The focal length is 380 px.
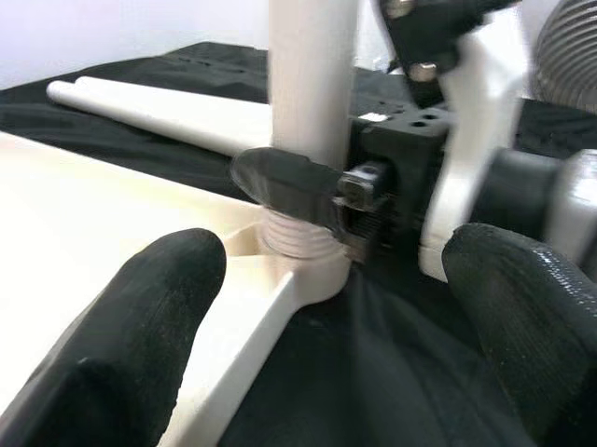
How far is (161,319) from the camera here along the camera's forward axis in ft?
0.21

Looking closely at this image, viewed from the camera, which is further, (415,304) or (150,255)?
(415,304)

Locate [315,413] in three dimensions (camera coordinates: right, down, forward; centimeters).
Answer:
(0.3, 7.7, 14.8)

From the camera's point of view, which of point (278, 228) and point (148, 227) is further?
point (148, 227)

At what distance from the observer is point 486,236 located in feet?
0.28

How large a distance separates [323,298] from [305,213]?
0.06 meters

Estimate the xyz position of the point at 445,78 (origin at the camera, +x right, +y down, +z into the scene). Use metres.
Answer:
(0.041, -0.042, 0.110)

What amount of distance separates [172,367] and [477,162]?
4.03 inches

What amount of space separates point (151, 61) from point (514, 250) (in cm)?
53.3

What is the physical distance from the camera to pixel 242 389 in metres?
0.14

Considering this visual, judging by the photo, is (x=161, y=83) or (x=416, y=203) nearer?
(x=416, y=203)

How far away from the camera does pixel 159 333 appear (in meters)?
0.06

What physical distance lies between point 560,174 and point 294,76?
9.4cm

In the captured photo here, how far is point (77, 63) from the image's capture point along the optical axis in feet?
1.45

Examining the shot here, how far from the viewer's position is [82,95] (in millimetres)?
351

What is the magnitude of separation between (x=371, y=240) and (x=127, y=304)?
88 millimetres

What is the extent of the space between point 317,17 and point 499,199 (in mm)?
86

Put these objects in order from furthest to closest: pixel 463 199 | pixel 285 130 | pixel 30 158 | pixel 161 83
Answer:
pixel 161 83 > pixel 30 158 > pixel 285 130 > pixel 463 199

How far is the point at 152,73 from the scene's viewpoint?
1.488 feet

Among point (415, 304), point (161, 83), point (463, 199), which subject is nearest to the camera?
point (463, 199)

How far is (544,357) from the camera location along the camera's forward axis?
2.46 inches

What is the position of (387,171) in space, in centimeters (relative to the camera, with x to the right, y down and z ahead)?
(2.8, -1.7, 12.8)

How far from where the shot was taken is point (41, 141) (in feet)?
1.00
